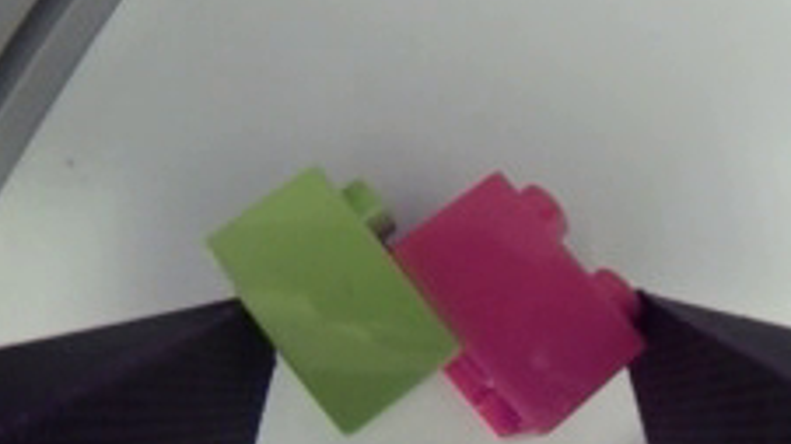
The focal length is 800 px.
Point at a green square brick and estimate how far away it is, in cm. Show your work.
Location: (334, 302)
Endpoints: (272, 193), (404, 391)
Span in the image = sqrt((404 - 272)^2 + (391 - 193)^2) = 238 px
Physical span: about 3.4 cm
Depth = focal length * physical span / span in the image = 800 * 3.4 / 238 = 11.4 cm
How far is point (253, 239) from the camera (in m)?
0.112
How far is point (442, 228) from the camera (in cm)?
11.8
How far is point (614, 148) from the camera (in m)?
0.145
